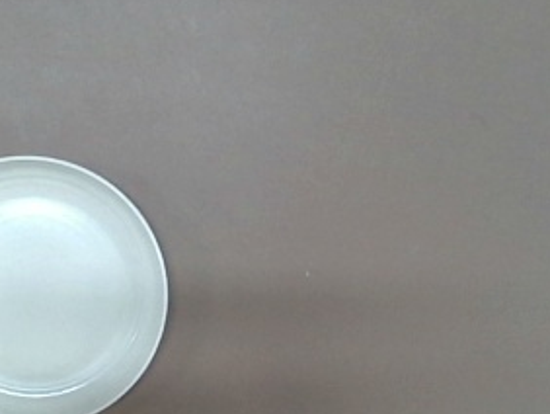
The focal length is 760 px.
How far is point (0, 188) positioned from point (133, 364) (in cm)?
15.9

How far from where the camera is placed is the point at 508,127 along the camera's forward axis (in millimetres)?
590

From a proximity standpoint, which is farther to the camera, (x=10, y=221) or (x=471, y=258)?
(x=471, y=258)

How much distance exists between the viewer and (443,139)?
1.914 ft

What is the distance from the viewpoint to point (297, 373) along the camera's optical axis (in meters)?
0.577

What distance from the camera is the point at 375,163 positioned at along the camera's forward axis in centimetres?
57.6

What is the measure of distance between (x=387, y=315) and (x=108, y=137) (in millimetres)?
248

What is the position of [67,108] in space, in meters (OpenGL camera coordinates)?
(-0.150, 0.071, -0.535)

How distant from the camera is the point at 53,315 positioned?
53.8cm

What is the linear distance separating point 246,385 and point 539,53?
0.324 metres

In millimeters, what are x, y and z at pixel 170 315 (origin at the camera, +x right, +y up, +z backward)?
(-78, -81, -557)

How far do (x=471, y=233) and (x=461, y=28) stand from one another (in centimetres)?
14.9

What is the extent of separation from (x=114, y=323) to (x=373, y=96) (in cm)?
25.1

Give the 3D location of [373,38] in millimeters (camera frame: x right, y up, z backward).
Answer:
(68, 120, -569)

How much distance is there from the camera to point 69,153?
0.538 m

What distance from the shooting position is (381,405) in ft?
1.935

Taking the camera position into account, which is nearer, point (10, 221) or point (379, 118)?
point (10, 221)

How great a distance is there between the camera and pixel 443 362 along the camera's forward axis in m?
0.596

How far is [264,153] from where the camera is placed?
56.2 centimetres

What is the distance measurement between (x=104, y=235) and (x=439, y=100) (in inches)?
10.36
